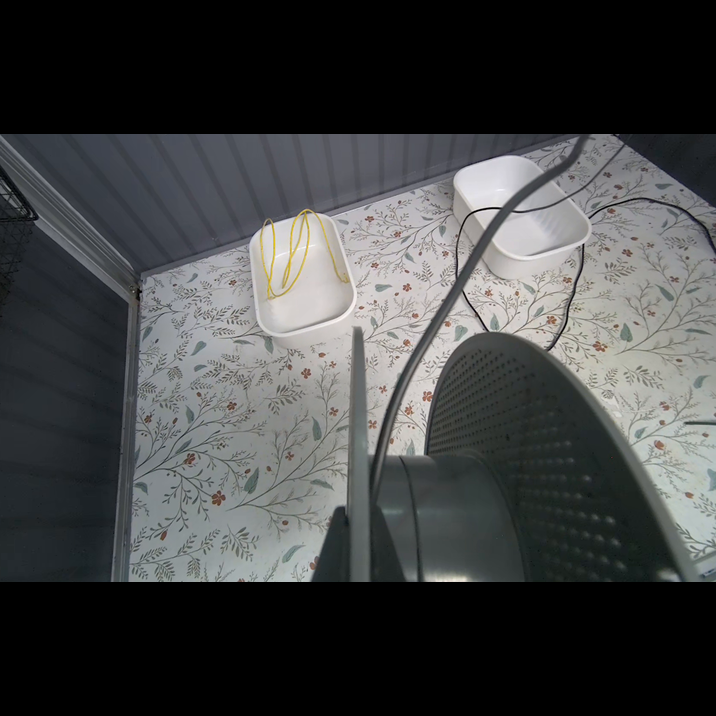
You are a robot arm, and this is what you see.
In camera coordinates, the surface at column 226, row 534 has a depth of three hundred seventy-eight millimetres.
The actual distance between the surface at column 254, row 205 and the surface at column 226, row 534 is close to five hundred seventy-three millimetres.
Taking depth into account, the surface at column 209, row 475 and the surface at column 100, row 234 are five hundred two millimetres apart.
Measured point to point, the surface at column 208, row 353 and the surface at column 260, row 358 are ninety-nine millimetres apart.
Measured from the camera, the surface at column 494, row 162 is five hundred seventy millimetres away.
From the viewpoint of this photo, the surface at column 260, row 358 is four hundred ninety-three millimetres away.
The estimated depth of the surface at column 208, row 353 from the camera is five hundred seven millimetres.
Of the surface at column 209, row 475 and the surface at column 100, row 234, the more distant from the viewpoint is the surface at column 100, row 234.
